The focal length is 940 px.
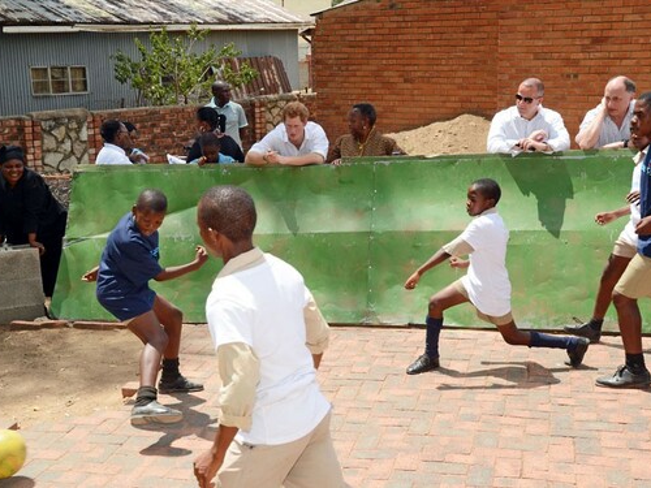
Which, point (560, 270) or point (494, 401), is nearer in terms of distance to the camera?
point (494, 401)

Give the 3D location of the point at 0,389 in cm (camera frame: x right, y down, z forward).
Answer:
(-251, 112, 722)

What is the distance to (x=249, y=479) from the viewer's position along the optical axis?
3.51m

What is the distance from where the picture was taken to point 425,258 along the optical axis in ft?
26.7

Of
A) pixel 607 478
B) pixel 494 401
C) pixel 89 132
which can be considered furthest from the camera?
pixel 89 132

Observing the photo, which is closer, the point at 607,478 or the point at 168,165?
the point at 607,478

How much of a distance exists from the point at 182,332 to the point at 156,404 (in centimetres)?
225

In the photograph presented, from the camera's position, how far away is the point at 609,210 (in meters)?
7.83

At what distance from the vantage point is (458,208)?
8.15 meters

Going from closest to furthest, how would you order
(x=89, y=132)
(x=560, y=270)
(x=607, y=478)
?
(x=607, y=478) → (x=560, y=270) → (x=89, y=132)

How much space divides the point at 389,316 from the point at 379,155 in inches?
59.5

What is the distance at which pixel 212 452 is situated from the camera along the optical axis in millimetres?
3466

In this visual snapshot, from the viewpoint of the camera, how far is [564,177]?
7.96 m

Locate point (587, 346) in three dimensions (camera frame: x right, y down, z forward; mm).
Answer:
(1916, 751, 6912)

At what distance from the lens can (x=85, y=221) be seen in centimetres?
888

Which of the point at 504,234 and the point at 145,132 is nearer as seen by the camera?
the point at 504,234

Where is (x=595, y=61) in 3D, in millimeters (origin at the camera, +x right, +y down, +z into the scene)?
(4196, -2832, 14697)

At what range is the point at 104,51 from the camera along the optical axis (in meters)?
21.1

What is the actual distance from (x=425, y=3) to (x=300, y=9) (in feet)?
105

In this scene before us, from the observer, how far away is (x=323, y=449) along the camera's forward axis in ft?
12.0

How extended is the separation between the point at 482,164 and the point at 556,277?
1150 millimetres

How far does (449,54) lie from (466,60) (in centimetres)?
40

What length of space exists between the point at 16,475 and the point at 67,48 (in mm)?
16427
